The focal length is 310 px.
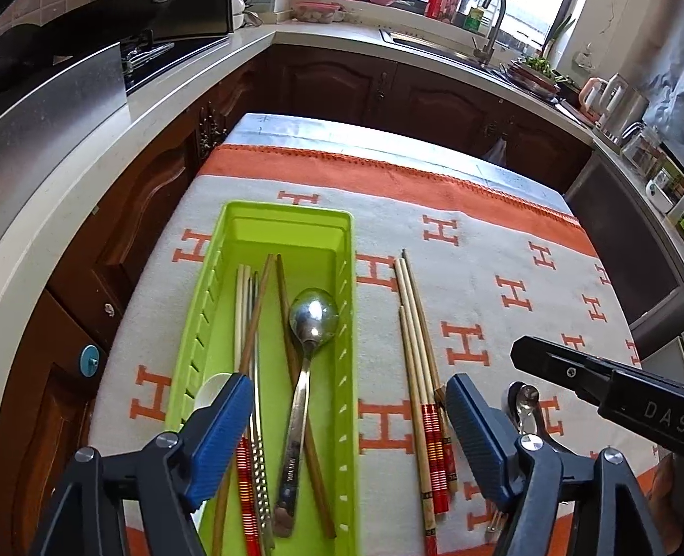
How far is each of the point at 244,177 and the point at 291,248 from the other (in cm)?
13.3

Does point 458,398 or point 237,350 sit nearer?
point 458,398

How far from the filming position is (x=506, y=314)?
0.999ft

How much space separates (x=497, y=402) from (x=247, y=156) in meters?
0.413

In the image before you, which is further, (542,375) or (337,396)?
(337,396)

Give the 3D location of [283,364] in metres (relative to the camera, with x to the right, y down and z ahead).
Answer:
(-0.045, 0.066, 0.231)

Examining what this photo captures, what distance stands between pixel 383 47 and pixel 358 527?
0.937m

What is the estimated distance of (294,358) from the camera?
22.9 centimetres

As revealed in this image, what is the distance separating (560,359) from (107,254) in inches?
16.44

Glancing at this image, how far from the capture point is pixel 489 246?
14.46 inches

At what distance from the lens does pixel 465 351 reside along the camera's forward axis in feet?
0.880

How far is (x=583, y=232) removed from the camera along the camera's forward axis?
0.471 meters

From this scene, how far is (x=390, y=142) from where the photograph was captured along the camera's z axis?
490mm

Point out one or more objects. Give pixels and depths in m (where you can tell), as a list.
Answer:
- loose chopsticks (421,360): 0.251 m
- metal spoon (309,360): 0.223 m
- cloth (499,238): 0.381 m
- green tray (352,467): 0.155 m
- white spoon (211,393)
- loose spoons (525,406): 0.232 m

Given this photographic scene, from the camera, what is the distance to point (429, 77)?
0.725m

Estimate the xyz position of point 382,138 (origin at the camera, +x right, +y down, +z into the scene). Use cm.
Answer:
(6.8, -24.0, 49.4)

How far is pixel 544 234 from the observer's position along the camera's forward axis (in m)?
0.422

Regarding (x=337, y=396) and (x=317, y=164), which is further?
(x=317, y=164)
